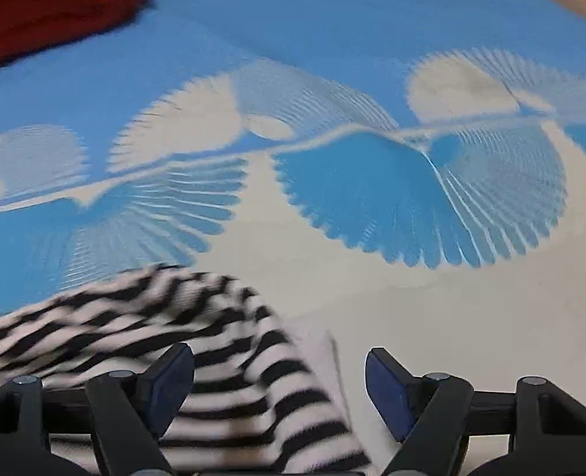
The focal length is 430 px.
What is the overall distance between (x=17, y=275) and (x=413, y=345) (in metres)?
0.291

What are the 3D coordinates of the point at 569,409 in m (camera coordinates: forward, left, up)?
(0.071, -0.057, -0.035)

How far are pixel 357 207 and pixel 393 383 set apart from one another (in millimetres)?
213

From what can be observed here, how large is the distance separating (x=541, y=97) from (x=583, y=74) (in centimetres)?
12.1

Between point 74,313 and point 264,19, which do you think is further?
point 264,19

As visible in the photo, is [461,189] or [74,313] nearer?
[74,313]

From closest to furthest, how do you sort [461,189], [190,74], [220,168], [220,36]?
1. [461,189]
2. [220,168]
3. [190,74]
4. [220,36]

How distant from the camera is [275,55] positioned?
0.492m

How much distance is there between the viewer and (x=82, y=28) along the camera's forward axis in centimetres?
63.6

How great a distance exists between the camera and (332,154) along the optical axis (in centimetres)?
35.1

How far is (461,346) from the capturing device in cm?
22.6

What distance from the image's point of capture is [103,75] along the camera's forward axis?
20.37 inches

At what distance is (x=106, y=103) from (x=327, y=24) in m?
0.314

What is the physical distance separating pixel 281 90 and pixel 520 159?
244 mm

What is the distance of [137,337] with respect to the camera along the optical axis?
0.188 m

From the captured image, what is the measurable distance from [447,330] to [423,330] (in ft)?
0.047

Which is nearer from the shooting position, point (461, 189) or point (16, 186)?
point (461, 189)

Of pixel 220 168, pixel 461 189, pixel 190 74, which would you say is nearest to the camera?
pixel 461 189

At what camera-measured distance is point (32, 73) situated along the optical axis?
0.577 m

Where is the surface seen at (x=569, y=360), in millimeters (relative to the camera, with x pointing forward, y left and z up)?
(210, -163, -70)

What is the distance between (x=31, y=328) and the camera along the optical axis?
194 mm

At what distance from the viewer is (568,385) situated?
199mm

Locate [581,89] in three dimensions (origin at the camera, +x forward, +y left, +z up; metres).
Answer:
(0.414, -0.344, 0.179)
